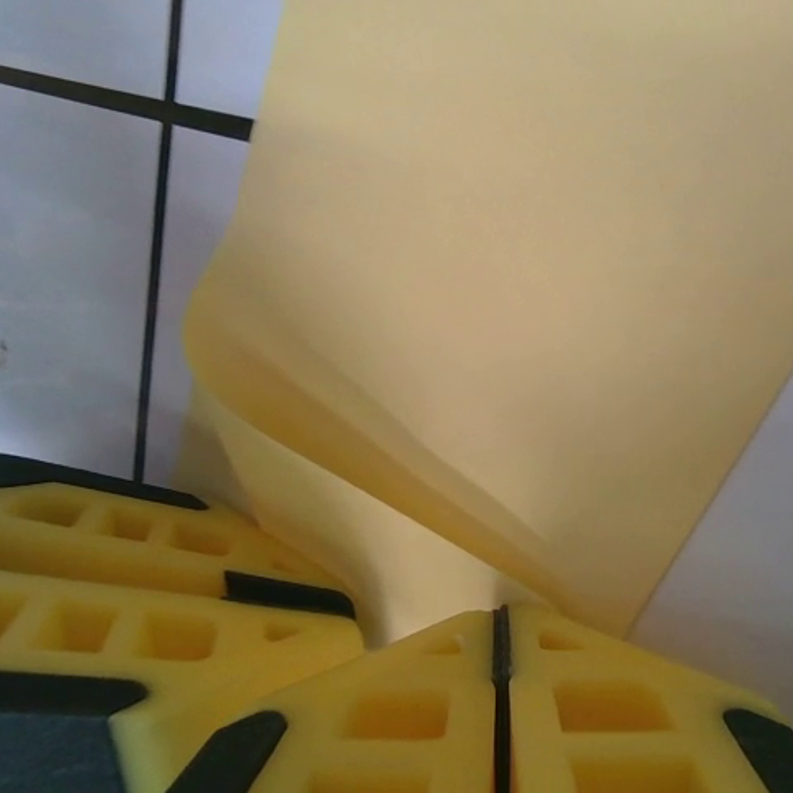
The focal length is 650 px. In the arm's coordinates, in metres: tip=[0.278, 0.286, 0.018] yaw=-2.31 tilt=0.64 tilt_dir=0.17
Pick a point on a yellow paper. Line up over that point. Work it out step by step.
Yellow paper: at (542, 243)
Going straight down, the gripper lands at: (524, 626)
Gap right in the picture ≈ 0.005 m
Gap up in the picture ≈ 0.056 m
Picture right, in the arm's axes = (cos(yaw), sin(yaw)) = (cos(-2.31), sin(-2.31)) = (-0.674, -0.739)
Picture up, in the arm's axes = (-sin(yaw), cos(yaw)) = (0.739, -0.674)
Move = gap right × picture right + gap up × picture up = 0.005 × (-0.674, -0.739) + 0.056 × (0.739, -0.674) = (0.038, -0.041) m
New position = tip + move = (0.278, 0.286) + (0.038, -0.041) = (0.316, 0.245) m
Length of the move = √(0.038² + (-0.041)²) = 0.056 m
Lined up before the move (within 0.02 m)? 0.056 ≥ 0.02, so no
